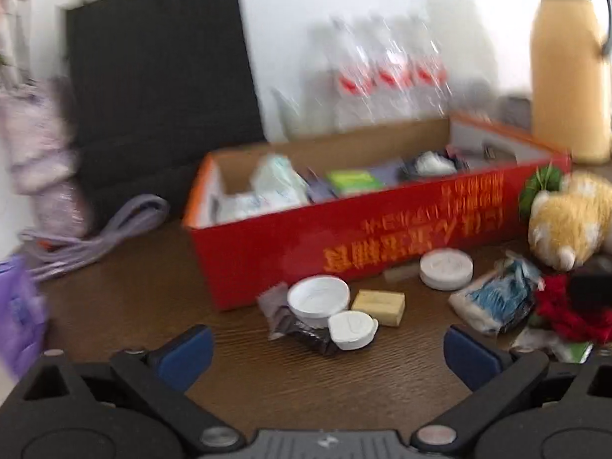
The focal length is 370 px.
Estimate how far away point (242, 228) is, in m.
0.242
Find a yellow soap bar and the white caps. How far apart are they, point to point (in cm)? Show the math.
Yellow soap bar: at (378, 301), depth ≈ 24.1 cm
White caps: at (318, 296), depth ≈ 25.0 cm
Offset in the image plane ≈ 4.0 cm
Depth offset = 25.0 - 24.1 = 0.9 cm
Straight-line distance = √(offset in the image plane² + depth offset²) = √(4.0² + 0.9²) = 4.1 cm
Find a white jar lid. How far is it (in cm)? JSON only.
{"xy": [446, 269], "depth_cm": 26.6}
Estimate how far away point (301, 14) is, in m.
0.501
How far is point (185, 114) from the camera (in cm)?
42.6
